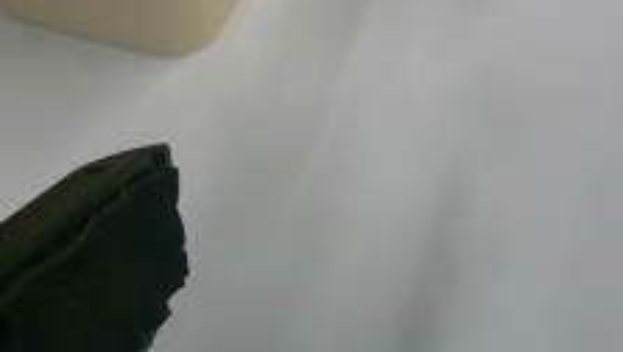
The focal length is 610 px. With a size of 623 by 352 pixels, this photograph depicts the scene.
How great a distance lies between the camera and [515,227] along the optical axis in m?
0.270

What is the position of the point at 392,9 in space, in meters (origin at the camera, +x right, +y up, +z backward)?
(0.045, 0.092, -0.330)

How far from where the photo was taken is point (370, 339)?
0.860ft

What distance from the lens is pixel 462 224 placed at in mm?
275

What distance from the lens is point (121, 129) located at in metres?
0.325

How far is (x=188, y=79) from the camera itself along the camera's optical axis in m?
0.331

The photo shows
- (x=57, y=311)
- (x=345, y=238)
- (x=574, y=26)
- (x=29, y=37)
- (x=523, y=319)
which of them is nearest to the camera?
(x=57, y=311)

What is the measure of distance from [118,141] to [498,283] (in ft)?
0.651

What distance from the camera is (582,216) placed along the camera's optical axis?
0.876 feet

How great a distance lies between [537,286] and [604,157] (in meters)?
0.074

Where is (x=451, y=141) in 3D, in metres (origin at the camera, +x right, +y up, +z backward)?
(0.069, 0.017, -0.293)

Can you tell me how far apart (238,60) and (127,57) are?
2.38 inches

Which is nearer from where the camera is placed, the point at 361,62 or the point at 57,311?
the point at 57,311

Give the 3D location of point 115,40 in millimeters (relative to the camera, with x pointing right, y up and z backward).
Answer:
(-101, 72, -339)

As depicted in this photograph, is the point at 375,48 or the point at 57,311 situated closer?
the point at 57,311

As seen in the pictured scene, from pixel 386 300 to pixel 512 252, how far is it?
0.199 feet

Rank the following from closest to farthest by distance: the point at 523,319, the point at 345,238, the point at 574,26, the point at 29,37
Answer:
the point at 523,319, the point at 345,238, the point at 574,26, the point at 29,37

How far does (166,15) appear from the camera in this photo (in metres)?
0.309

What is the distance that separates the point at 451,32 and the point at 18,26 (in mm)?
240

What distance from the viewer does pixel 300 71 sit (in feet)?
1.059

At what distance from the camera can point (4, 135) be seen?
0.334 meters

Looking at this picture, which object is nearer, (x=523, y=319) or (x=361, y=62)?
(x=523, y=319)

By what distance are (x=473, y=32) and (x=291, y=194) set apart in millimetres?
131
